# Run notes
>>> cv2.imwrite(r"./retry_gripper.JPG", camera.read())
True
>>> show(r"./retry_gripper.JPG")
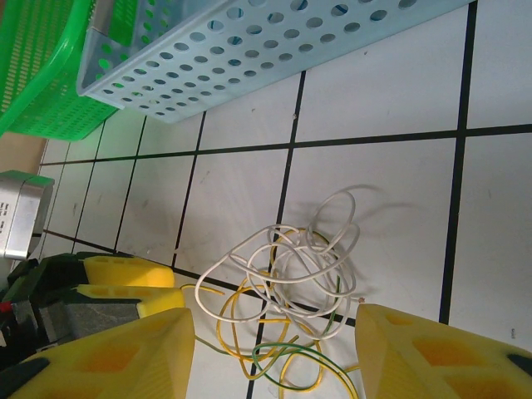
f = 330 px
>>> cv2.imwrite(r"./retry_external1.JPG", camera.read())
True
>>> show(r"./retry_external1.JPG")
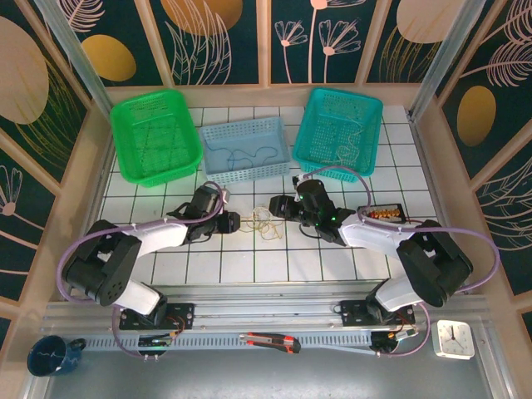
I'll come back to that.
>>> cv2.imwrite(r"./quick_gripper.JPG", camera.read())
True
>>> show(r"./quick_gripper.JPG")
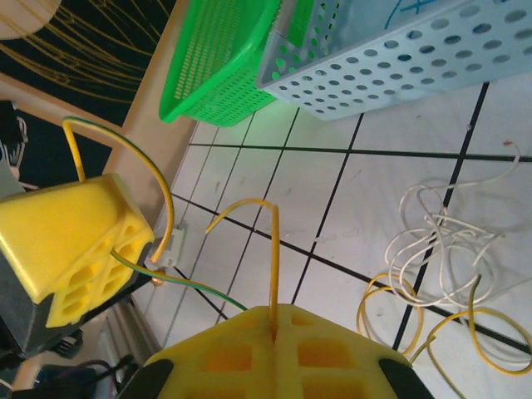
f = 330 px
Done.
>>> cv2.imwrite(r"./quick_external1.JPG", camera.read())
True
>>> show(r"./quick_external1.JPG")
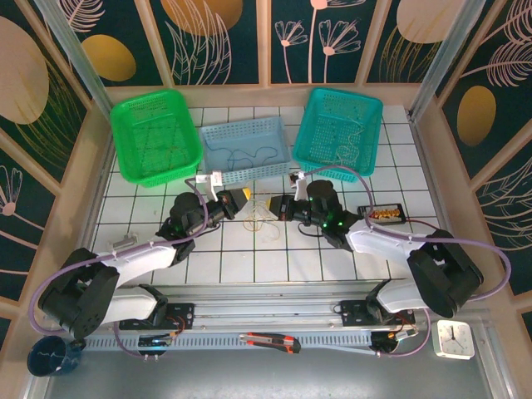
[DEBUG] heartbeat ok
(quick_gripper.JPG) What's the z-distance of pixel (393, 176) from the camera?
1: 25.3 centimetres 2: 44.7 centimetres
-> 1
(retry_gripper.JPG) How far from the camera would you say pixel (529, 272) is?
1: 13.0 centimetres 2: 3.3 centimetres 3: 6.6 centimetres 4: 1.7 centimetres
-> 1
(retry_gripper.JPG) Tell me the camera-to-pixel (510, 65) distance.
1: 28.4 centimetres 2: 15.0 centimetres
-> 2
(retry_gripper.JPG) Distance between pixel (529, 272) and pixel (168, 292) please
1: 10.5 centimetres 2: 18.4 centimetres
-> 2
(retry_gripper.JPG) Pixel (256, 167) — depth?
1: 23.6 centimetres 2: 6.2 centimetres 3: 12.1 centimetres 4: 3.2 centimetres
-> 1
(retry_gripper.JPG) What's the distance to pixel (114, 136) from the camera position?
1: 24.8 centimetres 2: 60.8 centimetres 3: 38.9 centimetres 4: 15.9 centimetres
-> 3
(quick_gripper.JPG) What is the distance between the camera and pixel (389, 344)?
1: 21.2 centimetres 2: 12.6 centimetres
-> 1
